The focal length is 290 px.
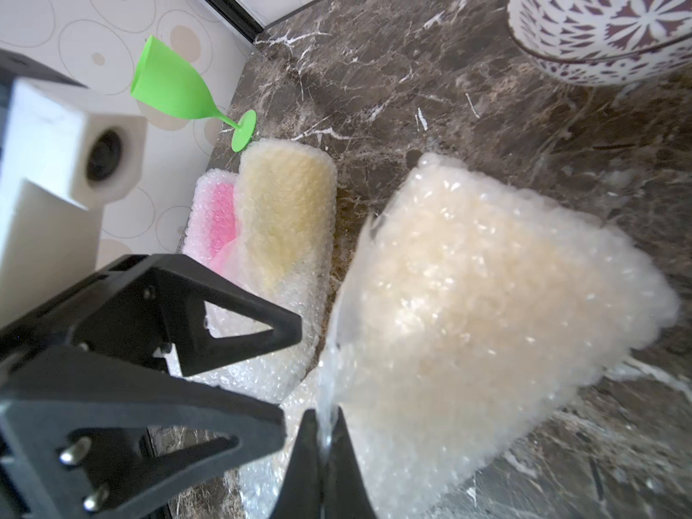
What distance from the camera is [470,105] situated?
24.0 centimetres

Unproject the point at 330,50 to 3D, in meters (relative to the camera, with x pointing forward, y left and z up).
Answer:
(0.388, 0.022, 0.261)

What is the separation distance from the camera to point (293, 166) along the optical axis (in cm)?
25.3

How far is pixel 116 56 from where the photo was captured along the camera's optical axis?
48.6 cm

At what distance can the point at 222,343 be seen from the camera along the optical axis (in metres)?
0.162

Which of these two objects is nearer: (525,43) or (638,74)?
(638,74)

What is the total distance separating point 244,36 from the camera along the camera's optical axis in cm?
61.3

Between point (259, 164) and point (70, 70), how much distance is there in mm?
488

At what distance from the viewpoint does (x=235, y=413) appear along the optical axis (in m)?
0.094

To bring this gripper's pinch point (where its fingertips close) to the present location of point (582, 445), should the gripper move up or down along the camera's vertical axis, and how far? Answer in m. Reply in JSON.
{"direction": "down", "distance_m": 0.036}

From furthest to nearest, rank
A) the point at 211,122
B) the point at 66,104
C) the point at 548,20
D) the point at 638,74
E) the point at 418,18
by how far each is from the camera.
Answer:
the point at 211,122 > the point at 418,18 > the point at 548,20 > the point at 638,74 > the point at 66,104

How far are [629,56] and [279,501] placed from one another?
0.197 metres

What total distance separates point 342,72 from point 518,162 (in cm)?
24.9

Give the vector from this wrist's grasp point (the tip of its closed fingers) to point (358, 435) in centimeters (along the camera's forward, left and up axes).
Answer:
(3.0, -1.3, -2.0)

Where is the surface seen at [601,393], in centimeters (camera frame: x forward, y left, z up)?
(15.6, -12.6, -6.2)

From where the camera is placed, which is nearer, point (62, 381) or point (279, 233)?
point (62, 381)

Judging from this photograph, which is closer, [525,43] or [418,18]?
[525,43]

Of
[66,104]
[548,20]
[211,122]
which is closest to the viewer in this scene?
[66,104]

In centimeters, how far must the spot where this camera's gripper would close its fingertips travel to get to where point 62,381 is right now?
7.9

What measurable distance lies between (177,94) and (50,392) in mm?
441

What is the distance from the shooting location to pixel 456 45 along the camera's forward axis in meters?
0.263

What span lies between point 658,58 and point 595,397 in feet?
0.475

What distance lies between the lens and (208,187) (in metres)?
0.314

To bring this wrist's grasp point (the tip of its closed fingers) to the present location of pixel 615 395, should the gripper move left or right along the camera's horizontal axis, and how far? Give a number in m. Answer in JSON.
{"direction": "right", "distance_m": 0.138}

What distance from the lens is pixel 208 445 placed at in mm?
104

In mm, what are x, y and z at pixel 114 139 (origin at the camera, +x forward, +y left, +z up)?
(95, 81, 39)

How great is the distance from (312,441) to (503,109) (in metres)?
0.242
